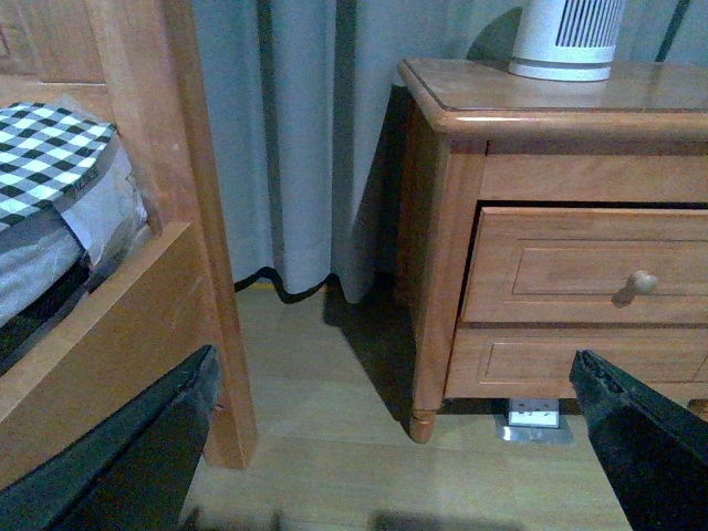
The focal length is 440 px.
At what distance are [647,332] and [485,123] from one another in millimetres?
335

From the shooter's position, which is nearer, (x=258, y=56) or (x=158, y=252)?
(x=158, y=252)

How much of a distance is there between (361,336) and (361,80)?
1.542ft

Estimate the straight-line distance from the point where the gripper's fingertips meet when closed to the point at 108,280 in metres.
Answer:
0.29

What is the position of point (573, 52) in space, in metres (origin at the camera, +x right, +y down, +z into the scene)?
(0.262, -0.261, 0.520)

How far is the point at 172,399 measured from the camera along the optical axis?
8.1 cm

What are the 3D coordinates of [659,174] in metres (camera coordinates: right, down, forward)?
(0.290, -0.092, 0.414)

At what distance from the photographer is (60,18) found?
1.137 ft

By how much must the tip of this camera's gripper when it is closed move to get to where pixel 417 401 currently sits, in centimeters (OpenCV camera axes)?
(7.8, 15.4, 49.8)

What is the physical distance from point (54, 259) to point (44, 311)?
0.04m

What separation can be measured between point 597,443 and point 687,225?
1.495 feet

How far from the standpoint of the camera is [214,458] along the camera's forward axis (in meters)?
0.61

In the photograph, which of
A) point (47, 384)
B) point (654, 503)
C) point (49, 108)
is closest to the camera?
point (654, 503)

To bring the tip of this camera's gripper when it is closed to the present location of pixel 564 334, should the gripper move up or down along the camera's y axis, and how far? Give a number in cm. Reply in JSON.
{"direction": "down", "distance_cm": 5.3}

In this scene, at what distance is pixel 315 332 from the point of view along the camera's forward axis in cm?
89.0

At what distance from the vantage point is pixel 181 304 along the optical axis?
40.4 cm

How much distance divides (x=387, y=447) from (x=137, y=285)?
47.5 cm

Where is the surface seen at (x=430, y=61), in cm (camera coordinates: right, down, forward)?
(11.3, -30.7, 64.1)

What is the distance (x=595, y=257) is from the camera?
45.8 centimetres

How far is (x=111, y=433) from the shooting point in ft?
0.24

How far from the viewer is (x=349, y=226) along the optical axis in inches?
33.85

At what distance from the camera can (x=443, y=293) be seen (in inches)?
19.25

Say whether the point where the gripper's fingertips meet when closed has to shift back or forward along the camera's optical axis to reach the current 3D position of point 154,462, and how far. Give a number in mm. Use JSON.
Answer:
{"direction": "back", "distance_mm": 26}

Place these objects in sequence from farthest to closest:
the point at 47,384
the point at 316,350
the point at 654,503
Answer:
the point at 316,350
the point at 47,384
the point at 654,503

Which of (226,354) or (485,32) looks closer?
(226,354)

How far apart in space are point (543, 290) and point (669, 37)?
0.53m

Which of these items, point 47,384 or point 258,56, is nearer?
point 47,384
